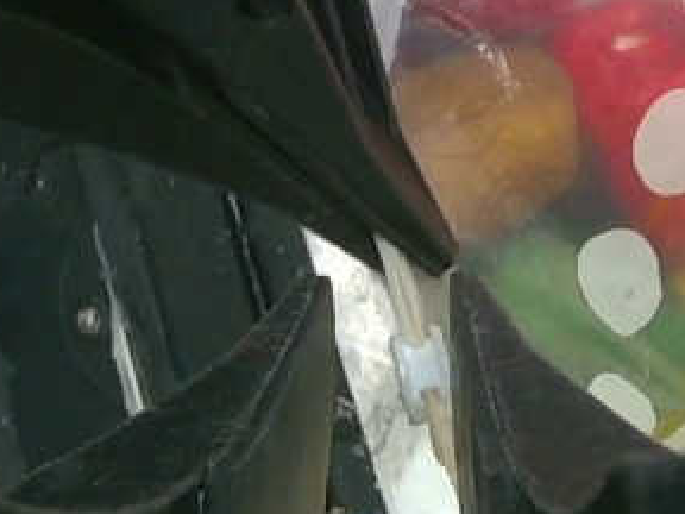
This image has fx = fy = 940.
| distance between the spot at (386, 510) and the spot at (231, 446) (millimeters) | 341 |
| depth order the spot at (353, 472) vs the spot at (491, 127) - farther | spot at (353, 472) |
| the spot at (467, 134) depth estimate (millimeters) | 218 |
| sensor-to-spot at (386, 510) distance (millimeters) | 411 |
| measured distance the spot at (212, 1) to the spot at (151, 191) (millimeters) | 330 |
| distance the spot at (491, 127) to the spot at (467, 134) (millimeters) | 7 |
| estimated depth of the spot at (231, 446) (millimeters) | 84 |
